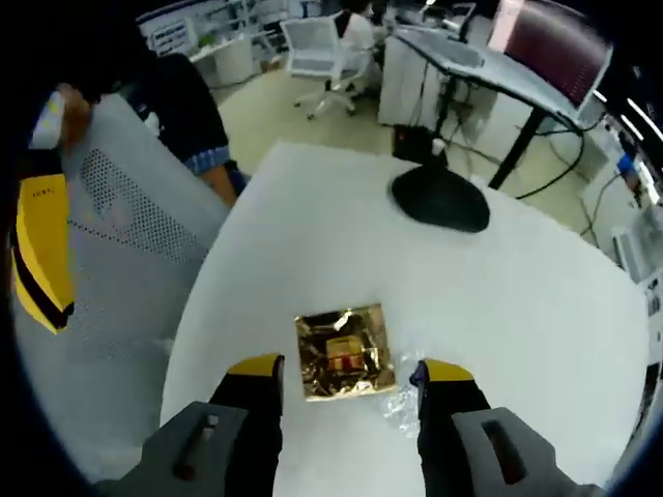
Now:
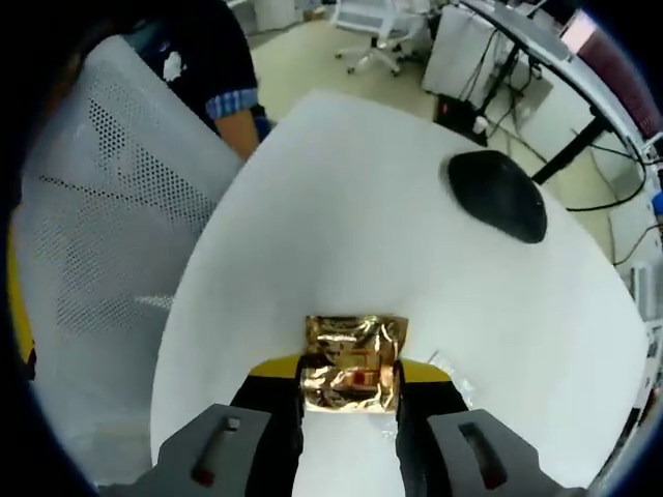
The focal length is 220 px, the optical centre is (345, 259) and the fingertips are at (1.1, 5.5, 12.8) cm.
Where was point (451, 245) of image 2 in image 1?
[405, 248]
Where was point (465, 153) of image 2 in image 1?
[404, 174]
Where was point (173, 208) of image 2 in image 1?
[173, 252]
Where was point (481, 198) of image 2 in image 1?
[423, 207]
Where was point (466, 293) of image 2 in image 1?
[429, 283]
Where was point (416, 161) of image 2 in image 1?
[367, 186]
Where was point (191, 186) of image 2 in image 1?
[187, 230]
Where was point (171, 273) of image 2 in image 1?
[174, 308]
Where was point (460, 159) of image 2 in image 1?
[400, 180]
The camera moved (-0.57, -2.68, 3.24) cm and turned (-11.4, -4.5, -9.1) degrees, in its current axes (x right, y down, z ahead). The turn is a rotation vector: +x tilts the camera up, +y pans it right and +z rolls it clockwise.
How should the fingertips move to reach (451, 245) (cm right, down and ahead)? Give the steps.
Match in image 1: (405, 248)
Lens distortion: small
Corrected for the turn = (405, 248) rotated by (11.4, 4.5, 9.1) degrees = (430, 214)
Disparity in y = 214 − 245 = -31 px
Pixels from centre = 214 − 259 = -45 px
Depth = (focal length × move down − pixels from centre × move ahead) ÷ disparity = (220 × (-2.68) − (-45) × 3.24) ÷ (-31) = (-589.6 − (-145.8)) ÷ (-31) = -443.8 ÷ (-31) = 14.3 cm
Right of the camera ≈ 7.5 cm
Down from the camera ≈ -1.0 cm
Offset = (right, down, depth) − fingertips = (7.5, -1.0, 14.3) − (1.1, 5.5, 12.8) = (6.4, -6.5, 1.5) cm
Between the fingers? no
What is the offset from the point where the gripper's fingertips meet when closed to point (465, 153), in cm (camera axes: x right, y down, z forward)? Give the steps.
Match in image 1: (404, 174)
Lens distortion: too large to triangulate
Estimated depth ≈ 14.4 cm
Right of the camera ≈ 9.7 cm
Down from the camera ≈ -8.6 cm
Offset = (right, down, depth) − fingertips = (9.7, -8.6, 14.4) − (1.1, 5.5, 12.8) = (8.6, -14.1, 1.6) cm
Between the fingers? no
